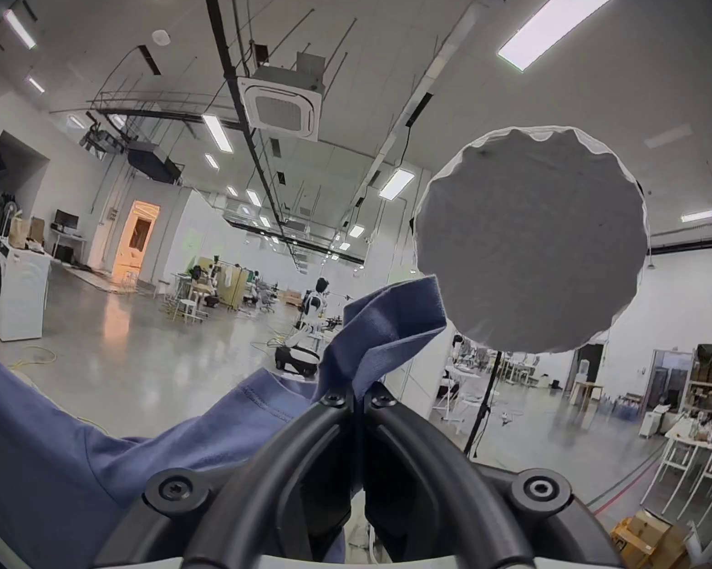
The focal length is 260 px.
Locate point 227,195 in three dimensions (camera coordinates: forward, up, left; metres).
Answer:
(7.218, 2.778, 4.044)

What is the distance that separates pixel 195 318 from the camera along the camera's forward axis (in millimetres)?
4903

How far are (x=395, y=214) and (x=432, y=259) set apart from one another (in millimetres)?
5824

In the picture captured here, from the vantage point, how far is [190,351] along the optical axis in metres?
3.226

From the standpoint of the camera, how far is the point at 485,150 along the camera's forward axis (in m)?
0.603

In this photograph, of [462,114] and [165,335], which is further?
[462,114]

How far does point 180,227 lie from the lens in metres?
5.861

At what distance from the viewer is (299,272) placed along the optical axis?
772.0 centimetres

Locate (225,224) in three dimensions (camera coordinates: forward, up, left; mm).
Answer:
(7143, 1820, 4005)

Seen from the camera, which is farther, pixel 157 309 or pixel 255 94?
pixel 157 309

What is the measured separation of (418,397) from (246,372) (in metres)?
2.345

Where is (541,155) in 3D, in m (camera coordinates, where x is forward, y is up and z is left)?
(0.526, 0.349, -0.506)

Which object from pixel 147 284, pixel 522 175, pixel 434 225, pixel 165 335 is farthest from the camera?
pixel 147 284

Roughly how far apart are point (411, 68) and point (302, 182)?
18.268 feet

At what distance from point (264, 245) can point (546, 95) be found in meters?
7.800

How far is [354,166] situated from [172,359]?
6.285 m

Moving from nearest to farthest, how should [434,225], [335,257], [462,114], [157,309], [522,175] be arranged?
[522,175], [434,225], [462,114], [157,309], [335,257]

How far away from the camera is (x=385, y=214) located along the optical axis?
6.371m

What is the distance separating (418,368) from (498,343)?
2310 mm

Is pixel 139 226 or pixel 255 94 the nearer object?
pixel 255 94

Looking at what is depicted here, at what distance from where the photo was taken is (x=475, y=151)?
0.621 metres

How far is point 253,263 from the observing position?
289.61 inches

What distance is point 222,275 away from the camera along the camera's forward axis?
22.672 ft
